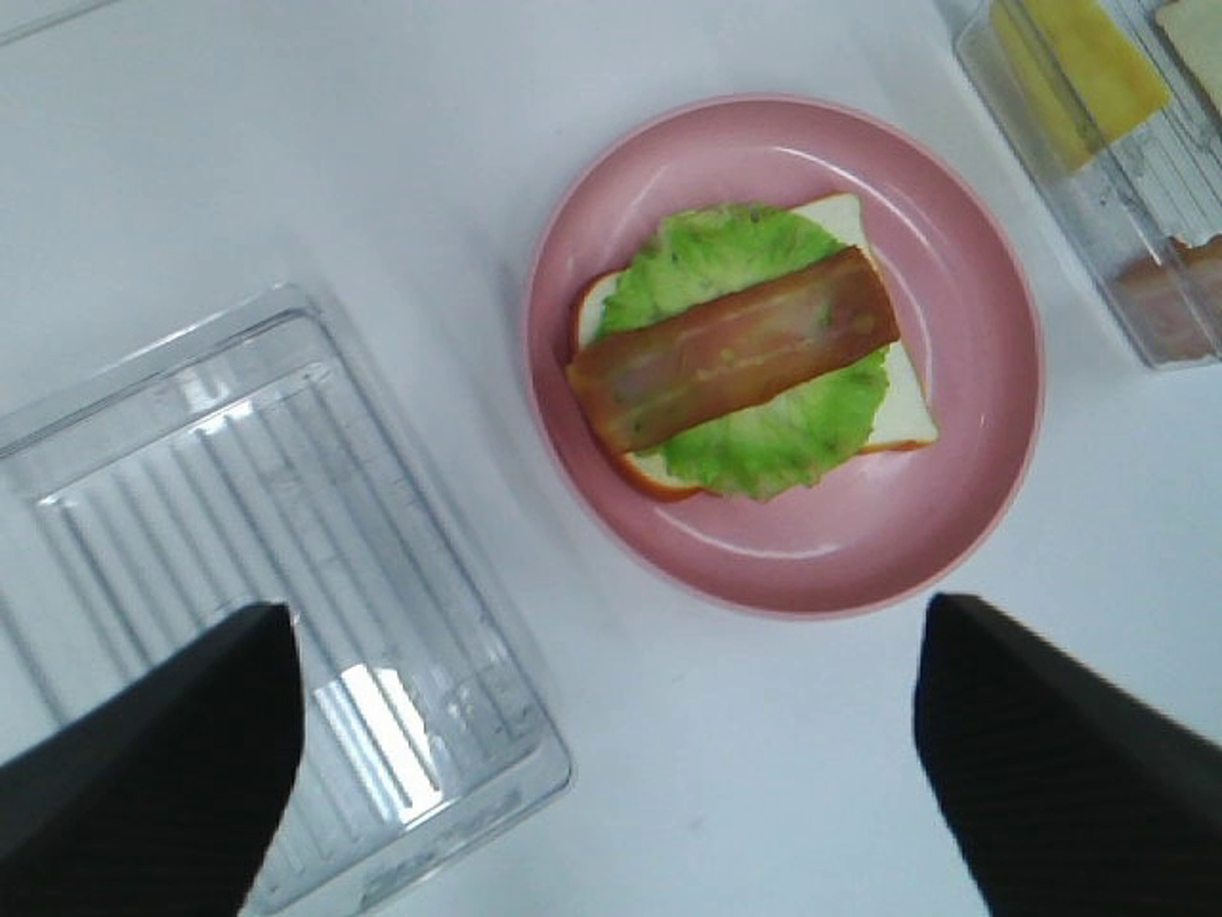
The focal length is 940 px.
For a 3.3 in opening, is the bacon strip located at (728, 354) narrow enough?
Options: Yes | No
Yes
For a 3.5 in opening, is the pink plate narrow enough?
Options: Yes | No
No
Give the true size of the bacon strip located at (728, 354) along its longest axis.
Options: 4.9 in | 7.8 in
4.9 in
